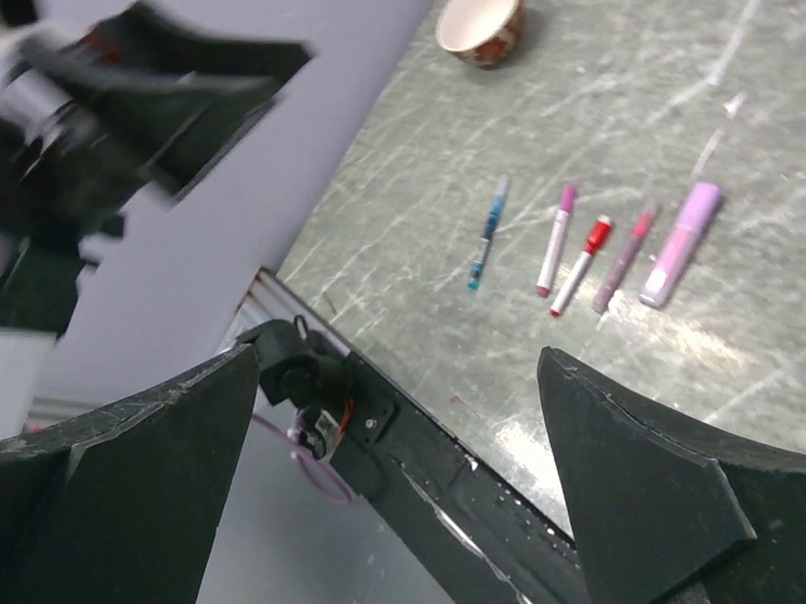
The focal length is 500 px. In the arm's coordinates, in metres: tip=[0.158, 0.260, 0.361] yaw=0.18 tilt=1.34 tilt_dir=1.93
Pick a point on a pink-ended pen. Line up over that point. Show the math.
Pink-ended pen: pixel (569, 194)
Where the gripper would land: (669, 454)
Offset right in the picture ≈ -0.047 m
Offset up in the picture ≈ 0.268 m
Picture right, in the arm's axes = (cos(yaw), sin(yaw)) = (cos(0.18), sin(0.18)) = (0.984, 0.179)
Picture up, in the arm's axes = (-sin(yaw), cos(yaw)) = (-0.179, 0.984)
Move = offset right × picture right + offset up × picture up = -0.047 × (0.984, 0.179) + 0.268 × (-0.179, 0.984) = (-0.094, 0.255) m
New position = tip + move = (0.158, 0.260) + (-0.094, 0.255) = (0.064, 0.515) m
Distance to move = √((-0.094)² + 0.255²) = 0.272 m
Lined up before moving (within 0.02 m)? 0.272 ≥ 0.02, so no
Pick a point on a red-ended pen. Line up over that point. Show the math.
Red-ended pen: pixel (600, 232)
Where the gripper would land: (669, 454)
Offset right in the picture ≈ -0.022 m
Offset up in the picture ≈ 0.211 m
Picture right, in the arm's axes = (cos(yaw), sin(yaw)) = (cos(0.18), sin(0.18)) = (0.984, 0.179)
Picture up, in the arm's axes = (-sin(yaw), cos(yaw)) = (-0.179, 0.984)
Move = offset right × picture right + offset up × picture up = -0.022 × (0.984, 0.179) + 0.211 × (-0.179, 0.984) = (-0.059, 0.204) m
New position = tip + move = (0.158, 0.260) + (-0.059, 0.204) = (0.099, 0.464) m
Distance to move = √((-0.059)² + 0.204²) = 0.212 m
Lined up before moving (within 0.02 m)? 0.212 ≥ 0.02, so no
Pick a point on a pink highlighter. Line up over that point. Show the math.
Pink highlighter: pixel (700, 206)
Where the gripper would land: (669, 454)
Offset right in the picture ≈ 0.067 m
Offset up in the picture ≈ 0.203 m
Picture right, in the arm's axes = (cos(yaw), sin(yaw)) = (cos(0.18), sin(0.18)) = (0.984, 0.179)
Picture up, in the arm's axes = (-sin(yaw), cos(yaw)) = (-0.179, 0.984)
Move = offset right × picture right + offset up × picture up = 0.067 × (0.984, 0.179) + 0.203 × (-0.179, 0.984) = (0.030, 0.212) m
New position = tip + move = (0.158, 0.260) + (0.030, 0.212) = (0.188, 0.472) m
Distance to move = √(0.030² + 0.212²) = 0.214 m
Lined up before moving (within 0.02 m)? 0.214 ≥ 0.02, so no
